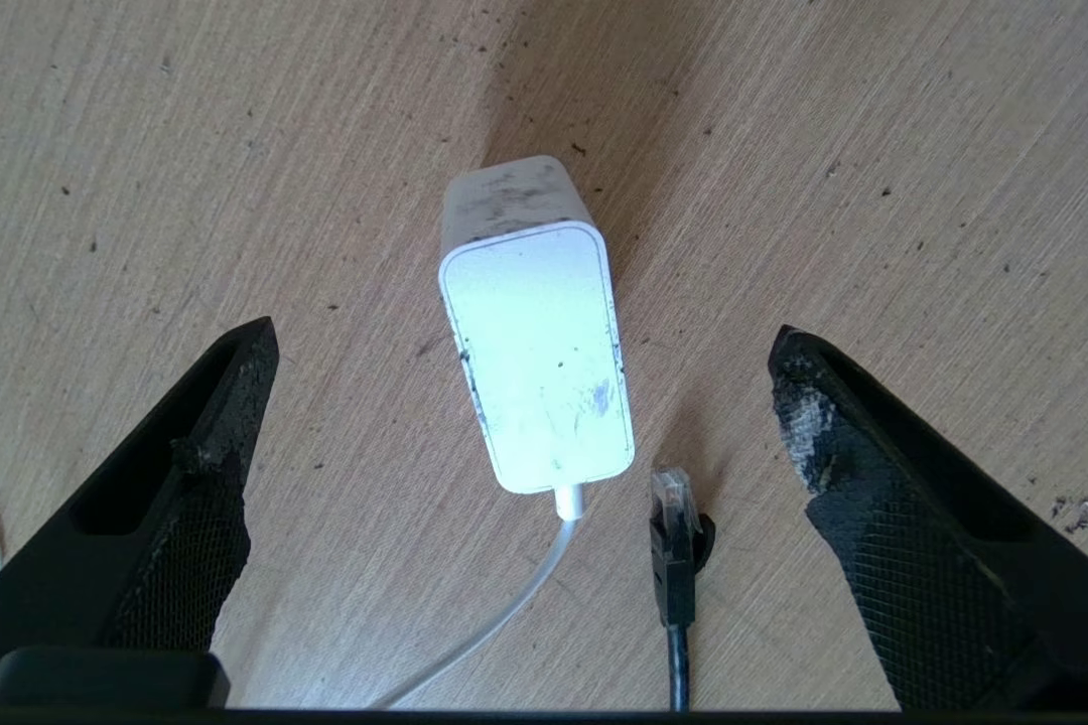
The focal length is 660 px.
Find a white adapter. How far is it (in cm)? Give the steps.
Location: (525, 283)
Edges: (458, 347), (614, 308)
Size in the image = sqrt((614 - 458)^2 + (347 - 308)^2) = 161 px
Actual size ≈ 2.8 cm
Distance = focal length * actual size / size in the image = 660 * 2.8 / 161 = 11.5 cm
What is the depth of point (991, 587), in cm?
6.9
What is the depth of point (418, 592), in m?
0.193
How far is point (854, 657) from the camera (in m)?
0.186
